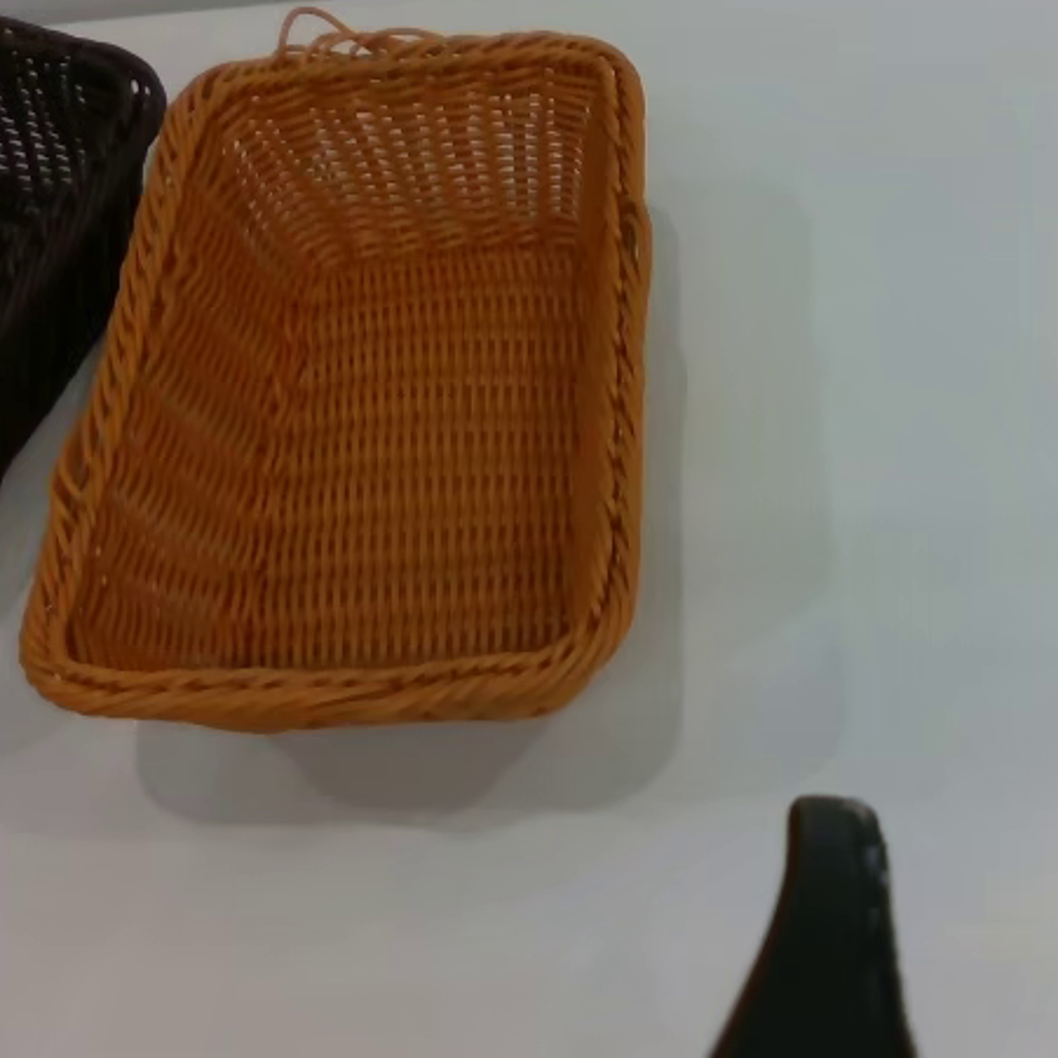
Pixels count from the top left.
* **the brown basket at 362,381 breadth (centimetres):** 20.3
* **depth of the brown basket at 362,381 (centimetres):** 60.8
